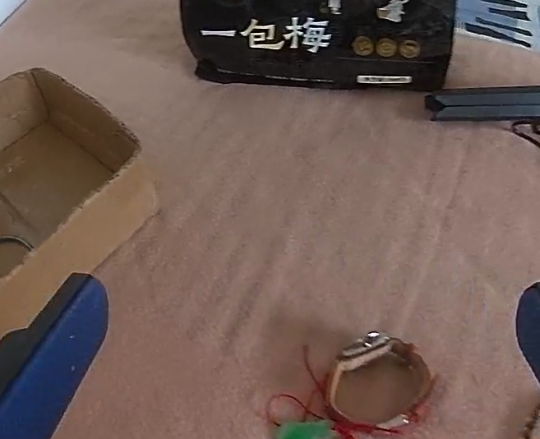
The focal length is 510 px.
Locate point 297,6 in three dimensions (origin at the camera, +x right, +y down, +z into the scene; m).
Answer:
(0.022, -0.174, 0.390)

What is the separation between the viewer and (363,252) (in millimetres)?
332

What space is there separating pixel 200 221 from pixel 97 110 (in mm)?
108

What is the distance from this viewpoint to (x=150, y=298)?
31.9 cm

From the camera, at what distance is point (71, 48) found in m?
0.50

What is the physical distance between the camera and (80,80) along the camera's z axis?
467 millimetres

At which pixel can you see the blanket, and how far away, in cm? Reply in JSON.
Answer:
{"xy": [304, 187], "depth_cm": 36.9}

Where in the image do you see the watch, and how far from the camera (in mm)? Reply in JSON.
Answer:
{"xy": [382, 371], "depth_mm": 280}

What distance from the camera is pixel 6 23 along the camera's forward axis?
53.7cm

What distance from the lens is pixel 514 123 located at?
396mm

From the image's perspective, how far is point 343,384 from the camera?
0.913ft

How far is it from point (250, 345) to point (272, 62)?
0.815 feet

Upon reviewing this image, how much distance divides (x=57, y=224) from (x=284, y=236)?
0.546 feet

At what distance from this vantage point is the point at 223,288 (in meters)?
0.32

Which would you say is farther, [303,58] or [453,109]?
[303,58]

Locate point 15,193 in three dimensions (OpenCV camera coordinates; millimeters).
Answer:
(-203, -14, 368)

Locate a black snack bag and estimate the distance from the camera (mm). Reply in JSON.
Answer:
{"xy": [320, 10], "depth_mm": 390}

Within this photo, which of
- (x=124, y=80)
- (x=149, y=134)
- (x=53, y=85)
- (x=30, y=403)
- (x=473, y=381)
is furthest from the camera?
(x=124, y=80)

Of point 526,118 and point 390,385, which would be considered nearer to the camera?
point 390,385

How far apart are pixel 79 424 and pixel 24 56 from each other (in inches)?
16.24
